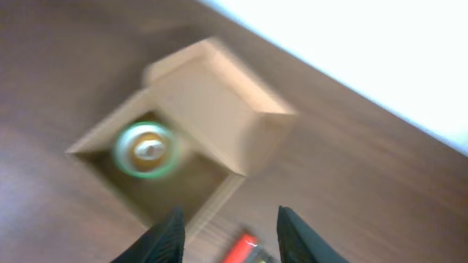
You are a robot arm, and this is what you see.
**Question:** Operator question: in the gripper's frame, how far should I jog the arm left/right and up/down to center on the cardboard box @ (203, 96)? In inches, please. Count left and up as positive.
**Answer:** (1.8, -1.4)

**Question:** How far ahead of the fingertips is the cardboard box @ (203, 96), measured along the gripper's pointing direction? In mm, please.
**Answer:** 293

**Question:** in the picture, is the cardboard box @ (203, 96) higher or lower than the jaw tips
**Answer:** higher

